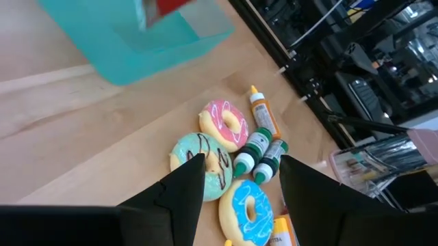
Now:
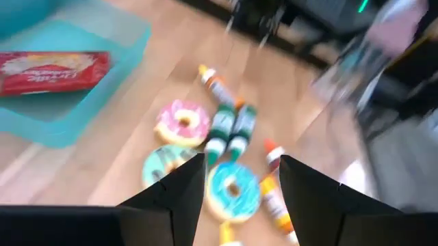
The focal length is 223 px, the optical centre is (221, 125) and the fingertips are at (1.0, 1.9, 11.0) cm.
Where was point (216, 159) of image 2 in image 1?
[243, 173]
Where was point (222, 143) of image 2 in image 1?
[252, 161]
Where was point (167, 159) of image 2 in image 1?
[205, 147]
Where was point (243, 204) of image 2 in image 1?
[255, 232]
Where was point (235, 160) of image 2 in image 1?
[259, 183]
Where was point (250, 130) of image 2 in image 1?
[278, 164]
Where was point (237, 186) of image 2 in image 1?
[253, 211]
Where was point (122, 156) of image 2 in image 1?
[160, 121]
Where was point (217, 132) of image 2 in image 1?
[252, 149]
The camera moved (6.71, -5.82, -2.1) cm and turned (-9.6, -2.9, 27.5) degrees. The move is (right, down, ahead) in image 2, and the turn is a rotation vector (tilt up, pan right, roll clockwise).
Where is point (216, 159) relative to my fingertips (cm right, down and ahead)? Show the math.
Match in image 1: (243, 173)
Lens distortion: small
Corrected for the turn = (243, 173) rotated by (9.6, 2.9, -27.5) degrees = (264, 119)
Parallax in x = 264 - 216 = 48 px
Pixels from centre = 264 - 221 = 43 px
Depth = (focal length * move right - pixels from centre * move ahead) / parallax = (223 * 6.71 - 43 * (-2.1)) / 48 = (1496.33 - (-90.3)) / 48 = 1586.63 / 48 = 33.1 cm
Right of the camera = (x - centre x) * depth / focal length = (216 - 221) * 33.1 / 223 = -0.7 cm
Down from the camera = (y - centre y) * depth / focal length = (159 - 125) * 33.1 / 223 = 5.0 cm
From the fingertips = (right, down, depth) - fingertips = (-0.7, 5.0, 33.1) - (1.0, 1.9, 11.0) = (-1.7, 3.1, 22.1) cm
Would closing now pinch that exact spot? no
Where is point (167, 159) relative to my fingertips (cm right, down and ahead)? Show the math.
Match in image 1: (205, 147)
Lens distortion: small
Corrected for the turn = (205, 147) rotated by (9.6, 2.9, -27.5) degrees = (219, 113)
Parallax in x = 219 - 167 = 52 px
Pixels from centre = 219 - 221 = -2 px
Depth = (focal length * move right - pixels from centre * move ahead) / parallax = (223 * 6.71 - (-2) * (-2.1)) / 52 = (1496.33 - 4.2) / 52 = 1492.13 / 52 = 28.7 cm
Right of the camera = (x - centre x) * depth / focal length = (167 - 221) * 28.7 / 223 = -6.9 cm
Down from the camera = (y - centre y) * depth / focal length = (159 - 125) * 28.7 / 223 = 4.4 cm
From the fingertips = (right, down, depth) - fingertips = (-6.9, 4.4, 28.7) - (1.0, 1.9, 11.0) = (-7.9, 2.5, 17.7) cm
Would closing now pinch that exact spot? no
